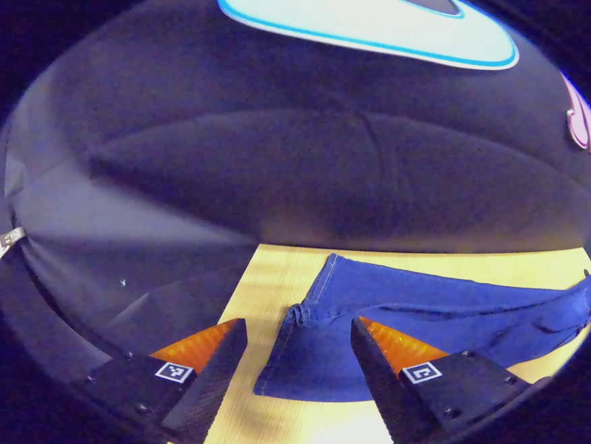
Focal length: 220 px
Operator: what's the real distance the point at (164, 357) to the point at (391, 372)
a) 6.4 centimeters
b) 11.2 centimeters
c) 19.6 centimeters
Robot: b
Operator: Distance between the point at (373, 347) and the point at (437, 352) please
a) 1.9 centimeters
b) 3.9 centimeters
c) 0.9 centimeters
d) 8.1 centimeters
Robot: b
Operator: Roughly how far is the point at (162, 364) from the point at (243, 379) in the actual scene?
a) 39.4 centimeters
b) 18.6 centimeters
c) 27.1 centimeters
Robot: b
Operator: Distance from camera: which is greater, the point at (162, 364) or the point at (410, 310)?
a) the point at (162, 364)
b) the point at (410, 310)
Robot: b
